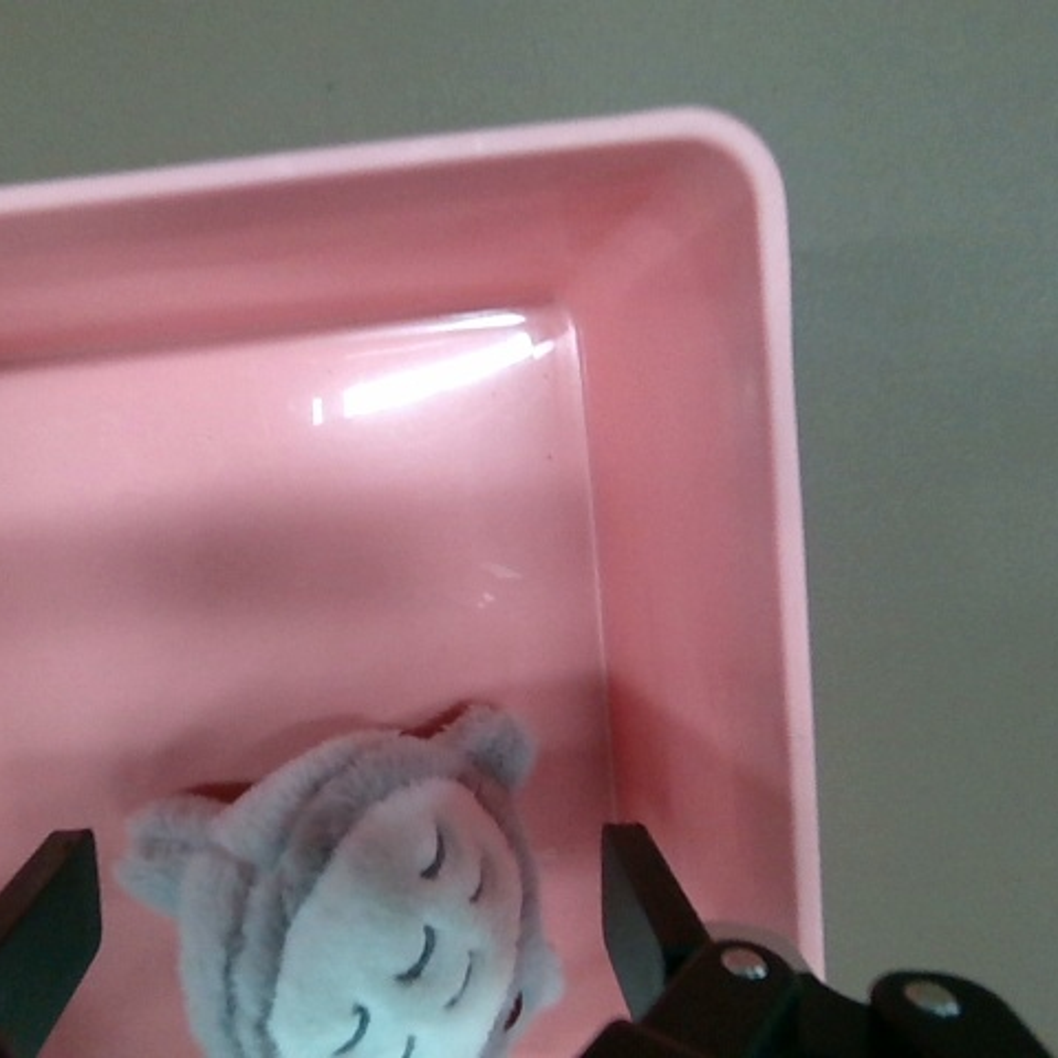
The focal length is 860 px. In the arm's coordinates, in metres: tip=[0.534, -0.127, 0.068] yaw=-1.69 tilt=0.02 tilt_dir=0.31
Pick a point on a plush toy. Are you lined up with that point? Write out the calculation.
Plush toy: at (353, 904)
Going straight down, the gripper lands at: (355, 802)
Error right in the picture ≈ 0.001 m
Error up in the picture ≈ -0.014 m
Picture right, in the arm's axes = (cos(yaw), sin(yaw)) = (cos(-1.69), sin(-1.69)) = (-0.119, -0.993)
Picture up, in the arm's axes = (-sin(yaw), cos(yaw)) = (0.993, -0.119)
Move = error right × picture right + error up × picture up = 0.001 × (-0.119, -0.993) + (-0.014) × (0.993, -0.119) = (-0.014, 0.001) m
New position = tip + move = (0.534, -0.127) + (-0.014, 0.001) = (0.520, -0.126) m
Length of the move = √((-0.014)² + 0.001²) = 0.014 m
Lined up (within 0.02 m)? 0.014 < 0.02, so yes
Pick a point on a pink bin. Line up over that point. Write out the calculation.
Pink bin: at (115, 490)
Going straight down, the gripper lands at: (355, 802)
Error right in the picture ≈ -0.064 m
Error up in the picture ≈ 0.066 m
Picture right, in the arm's axes = (cos(yaw), sin(yaw)) = (cos(-1.69), sin(-1.69)) = (-0.119, -0.993)
Picture up, in the arm's axes = (-sin(yaw), cos(yaw)) = (0.993, -0.119)
Move = error right × picture right + error up × picture up = -0.064 × (-0.119, -0.993) + 0.066 × (0.993, -0.119) = (0.073, 0.056) m
New position = tip + move = (0.534, -0.127) + (0.073, 0.056) = (0.607, -0.071) m
Length of the move = √(0.073² + 0.056²) = 0.092 m
Lined up before the move (within 0.02 m)? 0.092 ≥ 0.02, so no
